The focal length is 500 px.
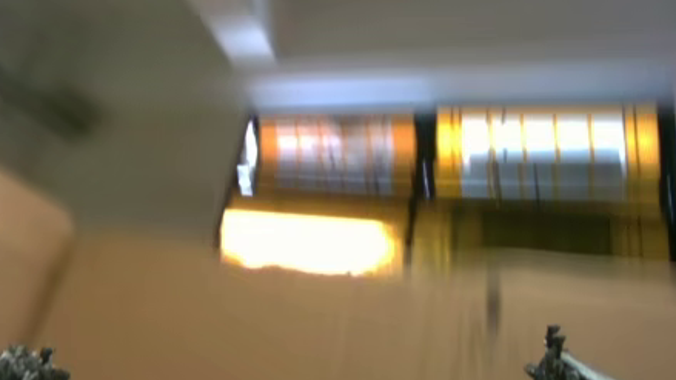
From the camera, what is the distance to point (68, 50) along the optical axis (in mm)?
3712

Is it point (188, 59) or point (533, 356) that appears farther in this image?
point (188, 59)

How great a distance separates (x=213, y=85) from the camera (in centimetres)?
320.6

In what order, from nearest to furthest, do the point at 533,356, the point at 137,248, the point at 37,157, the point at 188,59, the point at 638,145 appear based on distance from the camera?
the point at 533,356, the point at 137,248, the point at 638,145, the point at 188,59, the point at 37,157

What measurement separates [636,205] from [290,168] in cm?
193.6

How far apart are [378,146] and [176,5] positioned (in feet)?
5.453

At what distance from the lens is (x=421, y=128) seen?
313.0 centimetres

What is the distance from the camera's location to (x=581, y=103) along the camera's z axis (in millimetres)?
2738

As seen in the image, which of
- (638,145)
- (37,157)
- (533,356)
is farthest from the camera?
(37,157)

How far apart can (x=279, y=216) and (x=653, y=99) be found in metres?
2.108

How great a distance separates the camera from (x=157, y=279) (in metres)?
1.008

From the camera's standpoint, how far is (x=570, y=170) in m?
2.779

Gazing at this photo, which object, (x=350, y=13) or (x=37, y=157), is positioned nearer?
(x=350, y=13)

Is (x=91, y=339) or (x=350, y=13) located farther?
(x=350, y=13)

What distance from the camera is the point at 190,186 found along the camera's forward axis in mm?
3289

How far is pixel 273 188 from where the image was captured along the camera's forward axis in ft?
10.709

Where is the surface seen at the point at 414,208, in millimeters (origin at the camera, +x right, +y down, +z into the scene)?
(439, 108, 2950)

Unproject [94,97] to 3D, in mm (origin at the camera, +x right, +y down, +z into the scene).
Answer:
(-1850, -703, 3644)

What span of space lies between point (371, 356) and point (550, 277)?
29.9cm

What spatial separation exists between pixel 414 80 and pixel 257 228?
131.8 cm

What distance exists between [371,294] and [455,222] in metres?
2.096

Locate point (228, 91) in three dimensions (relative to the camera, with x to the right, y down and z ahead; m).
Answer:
(-0.728, -0.652, 3.265)

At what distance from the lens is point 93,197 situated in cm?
347.9
